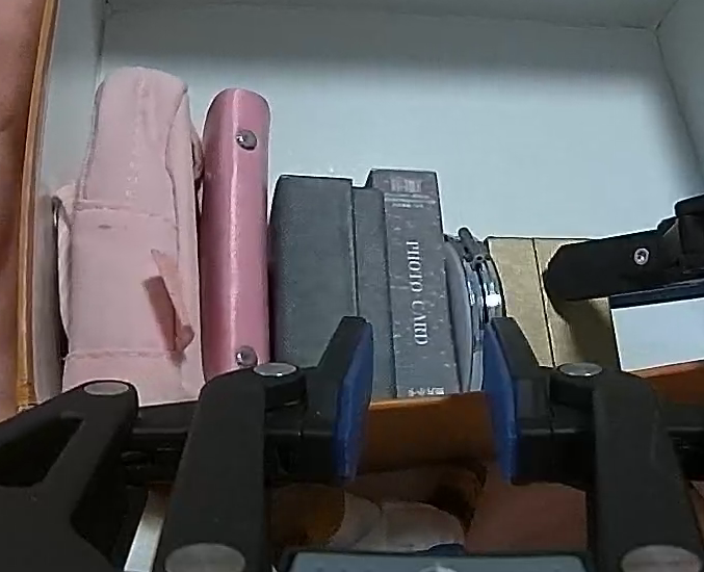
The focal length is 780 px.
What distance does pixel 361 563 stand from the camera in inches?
2.62

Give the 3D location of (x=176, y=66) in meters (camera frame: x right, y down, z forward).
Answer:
(-0.079, -0.094, 0.326)

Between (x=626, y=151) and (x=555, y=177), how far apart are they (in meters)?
0.05

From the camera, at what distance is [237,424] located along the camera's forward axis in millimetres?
93

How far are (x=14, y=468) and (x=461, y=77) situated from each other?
31.1cm

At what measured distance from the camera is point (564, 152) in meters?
0.35

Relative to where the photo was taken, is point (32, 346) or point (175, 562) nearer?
point (175, 562)

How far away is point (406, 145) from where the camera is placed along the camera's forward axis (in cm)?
33.5

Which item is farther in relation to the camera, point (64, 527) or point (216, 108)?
point (216, 108)

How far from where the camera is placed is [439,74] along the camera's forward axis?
0.35 metres

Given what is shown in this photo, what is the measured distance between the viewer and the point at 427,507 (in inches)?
9.95

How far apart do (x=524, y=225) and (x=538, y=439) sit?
0.789 ft

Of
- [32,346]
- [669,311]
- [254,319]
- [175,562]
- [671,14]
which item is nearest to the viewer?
[175,562]

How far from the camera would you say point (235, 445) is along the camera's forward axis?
0.09m

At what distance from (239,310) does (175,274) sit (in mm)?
23

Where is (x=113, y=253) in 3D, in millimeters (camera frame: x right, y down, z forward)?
(-61, -7, 194)

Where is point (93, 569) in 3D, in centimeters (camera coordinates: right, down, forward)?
(-2.3, 2.6, 6.4)

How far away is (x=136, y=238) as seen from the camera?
0.20m

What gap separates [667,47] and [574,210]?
0.420 feet

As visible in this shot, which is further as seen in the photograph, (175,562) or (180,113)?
(180,113)

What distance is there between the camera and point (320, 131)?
32.8 cm

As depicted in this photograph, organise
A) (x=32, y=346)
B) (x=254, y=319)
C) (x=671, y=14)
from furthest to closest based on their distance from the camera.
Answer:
1. (x=671, y=14)
2. (x=254, y=319)
3. (x=32, y=346)

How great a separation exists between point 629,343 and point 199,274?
188mm
